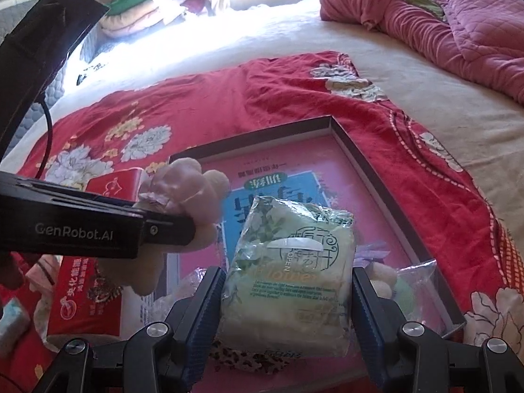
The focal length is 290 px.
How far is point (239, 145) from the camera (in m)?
0.376
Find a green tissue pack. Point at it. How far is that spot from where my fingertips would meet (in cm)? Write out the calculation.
Where the fingertips would meet: pixel (291, 278), depth: about 12.9 cm
Green tissue pack: pixel (294, 276), depth: about 10.8 cm
Ahead = object depth - fingertip depth = 10.8 - 12.9 = -2.1 cm
Right of the fingertips: about 0.1 cm
Down from the fingertips: about -0.7 cm
Distance = sqrt(ahead^2 + right^2 + down^2) = sqrt((-2.1)^2 + 0.1^2 + (-0.7)^2) = 2.2 cm
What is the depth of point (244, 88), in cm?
56.2
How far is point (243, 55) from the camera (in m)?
0.771
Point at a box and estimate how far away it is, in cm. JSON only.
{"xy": [369, 168], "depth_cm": 30.0}
